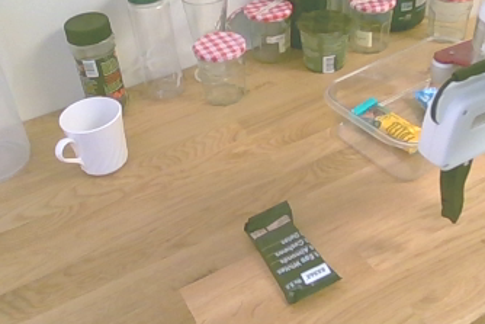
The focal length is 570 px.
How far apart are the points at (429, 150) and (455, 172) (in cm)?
5.7
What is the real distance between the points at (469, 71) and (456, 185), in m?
0.13
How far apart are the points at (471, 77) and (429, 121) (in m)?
0.05
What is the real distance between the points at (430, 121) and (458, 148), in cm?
3.6
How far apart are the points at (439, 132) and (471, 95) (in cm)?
4.3
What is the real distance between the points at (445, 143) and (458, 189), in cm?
8.8
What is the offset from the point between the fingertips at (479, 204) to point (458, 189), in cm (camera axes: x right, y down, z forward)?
-4.5, -2.2, -5.9
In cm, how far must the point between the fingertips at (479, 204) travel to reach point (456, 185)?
8.1
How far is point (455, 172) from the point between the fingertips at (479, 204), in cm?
9.4
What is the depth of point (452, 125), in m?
0.50
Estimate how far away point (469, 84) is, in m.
0.51
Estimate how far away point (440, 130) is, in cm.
50.9
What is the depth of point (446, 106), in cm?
50.0
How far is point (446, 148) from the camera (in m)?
0.51
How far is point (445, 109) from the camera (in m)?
0.50
